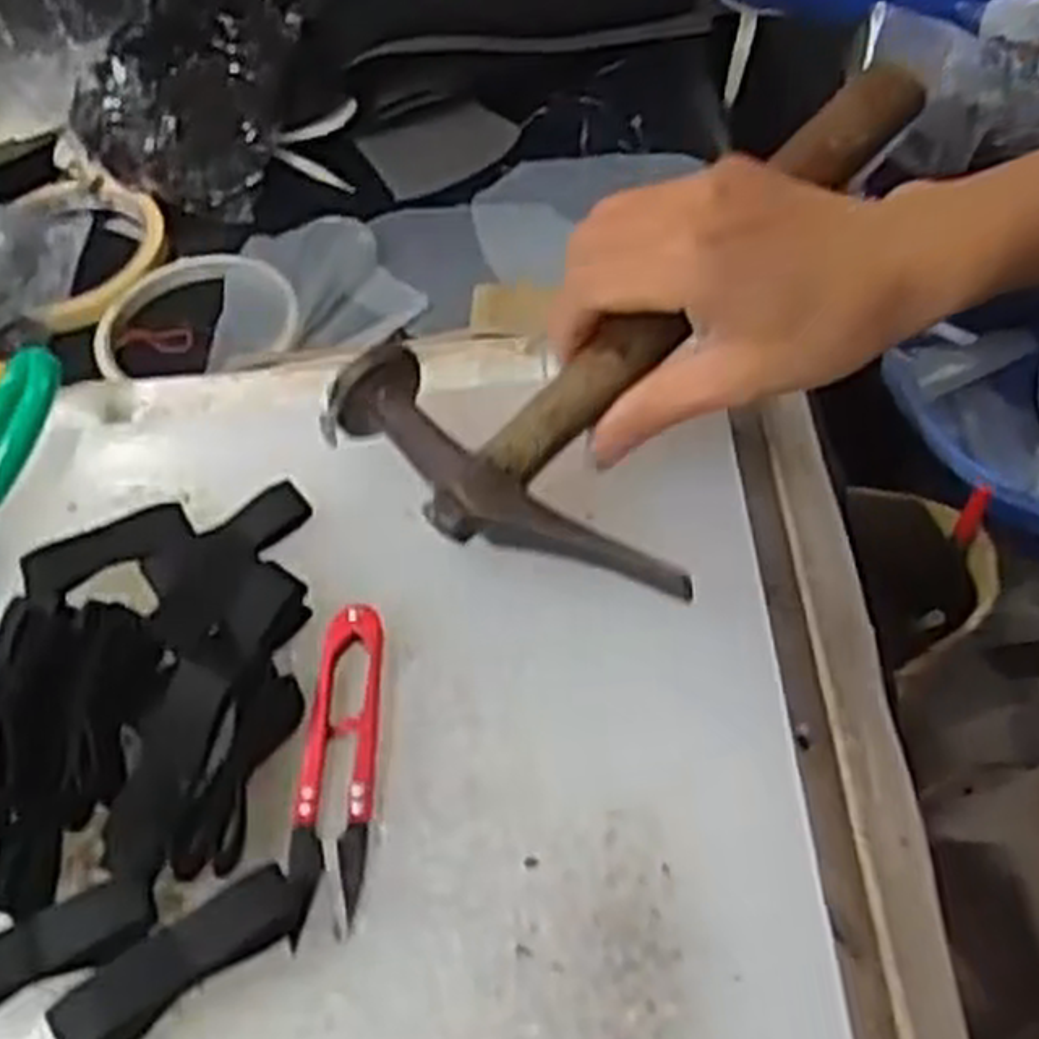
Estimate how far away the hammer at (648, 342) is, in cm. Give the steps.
Edge pixels: (335, 428), (924, 94)
Physical size across the line of sight ≈ 22.9 cm
Apparent size = sqrt((924 - 335)^2 + (428 - 94)^2) = 677 px
Focal length ≈ 1300 px
Distance from the camera = focal length * physical size / apparent size = 1300 * 22.9 / 677 = 44.0 cm
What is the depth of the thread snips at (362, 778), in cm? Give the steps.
Edge pixels: (347, 605), (298, 944)
Physical size across the line of sight ≈ 10.1 cm
Apparent size = sqrt((347 - 298)^2 + (944 - 605)^2) = 343 px
Distance from the camera = focal length * physical size / apparent size = 1300 * 10.1 / 343 = 38.3 cm
